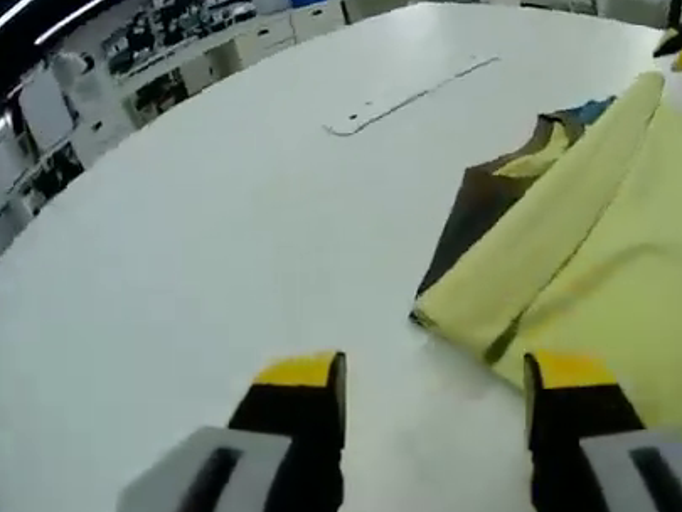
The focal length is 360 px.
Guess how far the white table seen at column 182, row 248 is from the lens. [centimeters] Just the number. 31.4
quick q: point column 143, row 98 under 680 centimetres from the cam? Yep.
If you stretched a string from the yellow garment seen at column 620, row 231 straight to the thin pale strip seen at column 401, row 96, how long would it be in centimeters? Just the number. 30.9
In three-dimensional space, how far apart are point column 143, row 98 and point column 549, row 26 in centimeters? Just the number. 437.7
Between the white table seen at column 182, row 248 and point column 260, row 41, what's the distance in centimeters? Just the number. 200.0
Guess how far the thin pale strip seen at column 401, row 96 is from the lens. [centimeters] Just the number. 39.6
